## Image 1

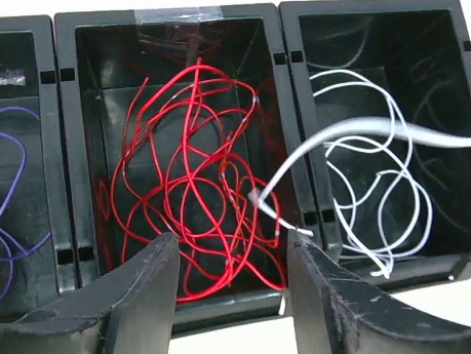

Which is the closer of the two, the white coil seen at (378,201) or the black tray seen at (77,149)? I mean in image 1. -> black tray
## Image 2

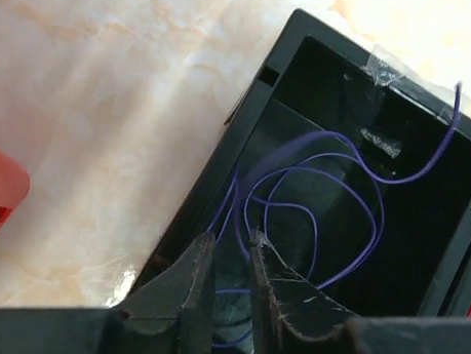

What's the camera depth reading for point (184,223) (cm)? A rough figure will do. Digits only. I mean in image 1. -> 27
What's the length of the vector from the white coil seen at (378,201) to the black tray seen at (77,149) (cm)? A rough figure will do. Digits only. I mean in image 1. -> 21
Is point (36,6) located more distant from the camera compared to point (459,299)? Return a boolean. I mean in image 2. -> true
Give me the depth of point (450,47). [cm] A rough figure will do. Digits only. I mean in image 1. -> 25
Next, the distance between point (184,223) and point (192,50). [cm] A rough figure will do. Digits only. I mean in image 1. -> 11
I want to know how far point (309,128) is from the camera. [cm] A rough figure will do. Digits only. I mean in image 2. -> 25
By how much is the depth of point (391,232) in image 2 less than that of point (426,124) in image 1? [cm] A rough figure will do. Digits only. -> 5
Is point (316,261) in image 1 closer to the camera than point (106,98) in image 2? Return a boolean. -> true
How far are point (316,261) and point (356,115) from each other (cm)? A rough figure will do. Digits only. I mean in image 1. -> 22
